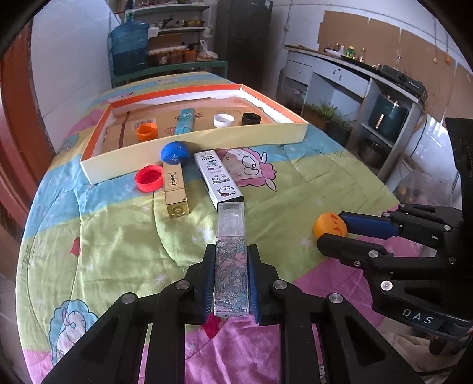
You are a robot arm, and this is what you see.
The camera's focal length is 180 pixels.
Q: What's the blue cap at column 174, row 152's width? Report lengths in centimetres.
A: Approx. 2.9 centimetres
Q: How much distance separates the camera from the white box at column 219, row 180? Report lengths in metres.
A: Approx. 0.167 metres
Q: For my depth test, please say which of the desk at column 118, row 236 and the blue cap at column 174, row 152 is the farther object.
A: The blue cap
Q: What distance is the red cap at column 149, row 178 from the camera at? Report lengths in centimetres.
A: Approx. 17.0 centimetres
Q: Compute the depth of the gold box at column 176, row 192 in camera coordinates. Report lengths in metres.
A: Approx. 0.146 metres
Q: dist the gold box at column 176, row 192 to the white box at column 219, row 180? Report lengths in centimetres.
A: Approx. 4.2 centimetres
